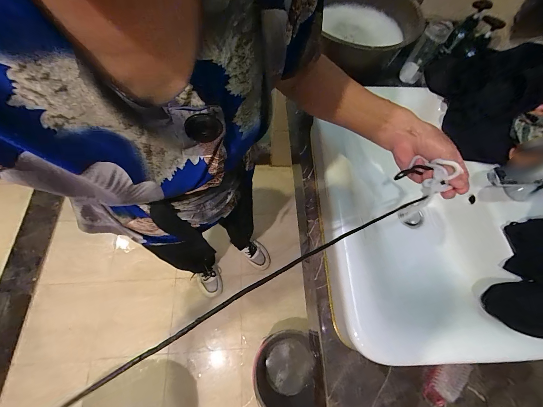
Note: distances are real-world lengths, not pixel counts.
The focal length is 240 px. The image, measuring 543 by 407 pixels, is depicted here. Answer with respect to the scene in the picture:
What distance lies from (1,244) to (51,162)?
1.404 m

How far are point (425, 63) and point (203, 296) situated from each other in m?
1.155

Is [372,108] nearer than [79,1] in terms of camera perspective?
No

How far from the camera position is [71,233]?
3.795 ft

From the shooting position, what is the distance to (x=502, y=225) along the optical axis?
1.462 feet

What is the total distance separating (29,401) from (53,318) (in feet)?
0.910

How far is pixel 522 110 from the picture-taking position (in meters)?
0.430

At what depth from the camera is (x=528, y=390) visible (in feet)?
1.404

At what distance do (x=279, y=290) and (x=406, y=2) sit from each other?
1039 millimetres

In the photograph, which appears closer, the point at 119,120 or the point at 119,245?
the point at 119,120

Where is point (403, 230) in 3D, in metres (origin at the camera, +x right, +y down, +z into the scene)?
(0.306, 0.063, 0.563)

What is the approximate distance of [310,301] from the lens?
1.982ft

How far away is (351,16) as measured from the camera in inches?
23.15

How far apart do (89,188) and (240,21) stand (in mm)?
214

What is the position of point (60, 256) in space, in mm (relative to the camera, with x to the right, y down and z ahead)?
(-970, 247, 1122)

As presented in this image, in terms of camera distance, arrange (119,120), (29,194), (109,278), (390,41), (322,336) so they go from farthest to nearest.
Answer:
(29,194), (109,278), (390,41), (322,336), (119,120)

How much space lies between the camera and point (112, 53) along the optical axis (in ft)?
0.570

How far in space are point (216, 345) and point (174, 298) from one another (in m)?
0.271

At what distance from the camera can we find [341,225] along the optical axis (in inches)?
17.39

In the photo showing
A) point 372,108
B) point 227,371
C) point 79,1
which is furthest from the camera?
point 227,371

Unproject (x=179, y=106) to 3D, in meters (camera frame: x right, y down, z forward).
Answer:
(-0.088, -0.092, 0.233)

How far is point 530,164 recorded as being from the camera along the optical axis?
0.424 metres
